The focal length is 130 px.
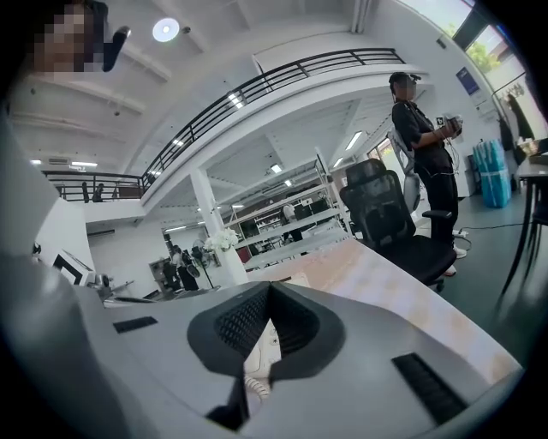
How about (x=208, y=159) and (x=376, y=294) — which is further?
(x=208, y=159)

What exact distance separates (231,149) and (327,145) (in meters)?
3.04

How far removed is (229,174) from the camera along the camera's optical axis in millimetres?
3430

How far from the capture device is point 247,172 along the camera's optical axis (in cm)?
374.0

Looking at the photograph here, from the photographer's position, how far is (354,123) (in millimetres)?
2609

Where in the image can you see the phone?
(261,347)

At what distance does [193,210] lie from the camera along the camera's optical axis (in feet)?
13.58

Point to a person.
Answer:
(423, 147)

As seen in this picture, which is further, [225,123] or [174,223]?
[174,223]

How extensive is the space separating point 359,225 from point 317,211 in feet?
5.34

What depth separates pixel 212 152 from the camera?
1.98 m

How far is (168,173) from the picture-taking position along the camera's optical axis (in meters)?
2.22

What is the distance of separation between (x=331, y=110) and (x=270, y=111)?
1390 mm

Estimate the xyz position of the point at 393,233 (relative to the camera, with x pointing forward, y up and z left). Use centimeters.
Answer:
(79.9, -12.9, -94.8)

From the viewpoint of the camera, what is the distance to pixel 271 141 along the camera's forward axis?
7.691 feet

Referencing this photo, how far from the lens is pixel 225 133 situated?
188.5 cm

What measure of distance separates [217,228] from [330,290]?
2.12m

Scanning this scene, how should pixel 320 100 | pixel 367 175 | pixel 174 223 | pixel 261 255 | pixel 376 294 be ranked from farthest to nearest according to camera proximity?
1. pixel 174 223
2. pixel 261 255
3. pixel 320 100
4. pixel 367 175
5. pixel 376 294

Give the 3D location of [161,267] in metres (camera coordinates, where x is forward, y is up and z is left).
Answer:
(3.416, -1.686, 3.773)
